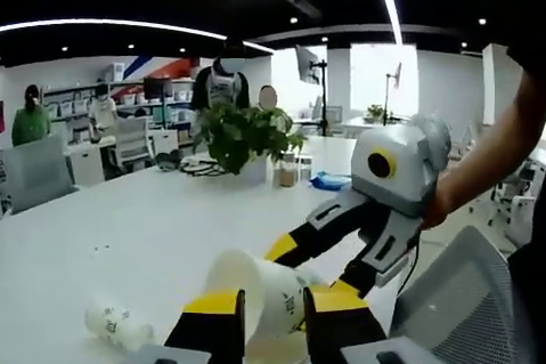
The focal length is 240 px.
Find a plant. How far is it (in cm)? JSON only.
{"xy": [237, 135], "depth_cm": 77.2}
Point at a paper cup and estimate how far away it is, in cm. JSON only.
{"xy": [273, 286], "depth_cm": 13.0}
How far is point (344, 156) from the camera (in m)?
1.305
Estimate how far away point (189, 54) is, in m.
5.752
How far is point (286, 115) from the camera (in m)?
0.834
